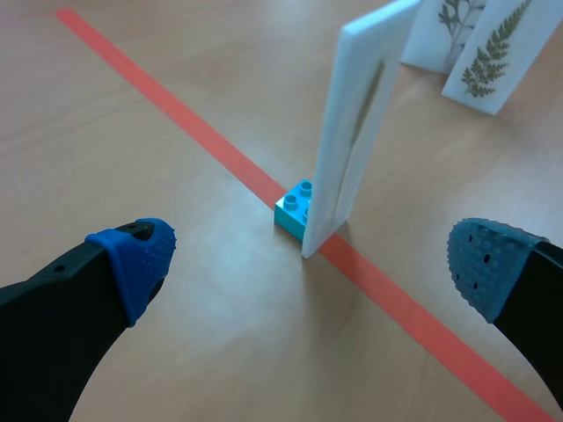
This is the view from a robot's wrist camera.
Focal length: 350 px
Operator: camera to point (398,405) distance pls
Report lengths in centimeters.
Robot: 17.6 centimeters
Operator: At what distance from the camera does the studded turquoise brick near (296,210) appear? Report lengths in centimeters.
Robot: 21.9 centimeters
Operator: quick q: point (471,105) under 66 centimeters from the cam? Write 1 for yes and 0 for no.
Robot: 1
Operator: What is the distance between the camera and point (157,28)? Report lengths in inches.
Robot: 13.9 inches
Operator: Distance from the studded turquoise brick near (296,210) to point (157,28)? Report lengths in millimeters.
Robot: 270 millimeters
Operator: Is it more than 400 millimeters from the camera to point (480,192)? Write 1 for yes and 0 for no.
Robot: 0
